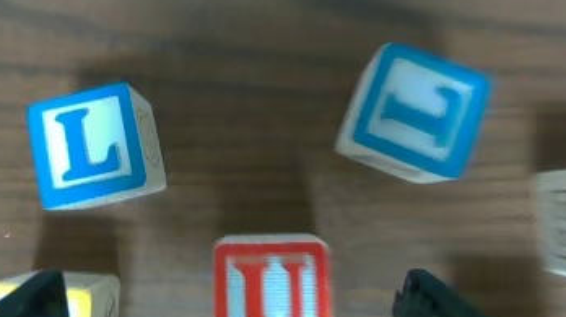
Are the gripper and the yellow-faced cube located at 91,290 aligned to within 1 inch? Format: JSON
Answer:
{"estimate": false}
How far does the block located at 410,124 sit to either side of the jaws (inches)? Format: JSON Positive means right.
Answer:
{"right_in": 1.9}
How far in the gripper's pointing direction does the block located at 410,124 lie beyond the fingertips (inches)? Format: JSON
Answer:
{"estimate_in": 2.1}
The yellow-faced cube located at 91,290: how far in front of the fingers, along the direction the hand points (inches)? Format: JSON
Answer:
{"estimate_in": 1.4}
